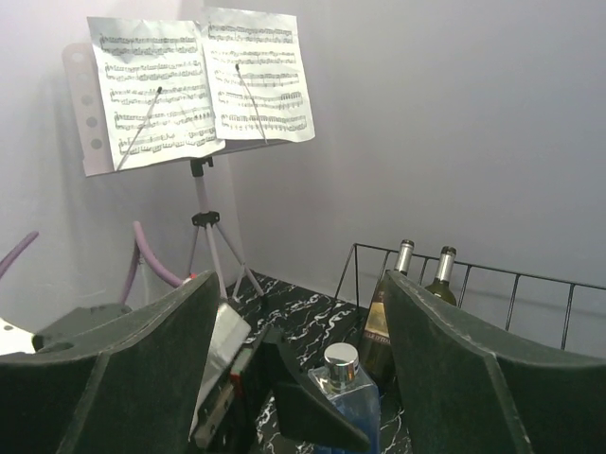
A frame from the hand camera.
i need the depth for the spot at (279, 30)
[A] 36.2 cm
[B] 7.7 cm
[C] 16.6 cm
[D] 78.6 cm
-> [D] 78.6 cm
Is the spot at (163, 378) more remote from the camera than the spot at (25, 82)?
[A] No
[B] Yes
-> [A] No
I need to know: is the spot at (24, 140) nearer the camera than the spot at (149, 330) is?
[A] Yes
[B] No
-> [B] No
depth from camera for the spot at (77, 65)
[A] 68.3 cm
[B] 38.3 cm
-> [A] 68.3 cm
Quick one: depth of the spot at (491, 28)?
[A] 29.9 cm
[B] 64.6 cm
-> [B] 64.6 cm
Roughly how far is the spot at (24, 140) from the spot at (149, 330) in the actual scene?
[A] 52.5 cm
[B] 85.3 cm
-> [B] 85.3 cm
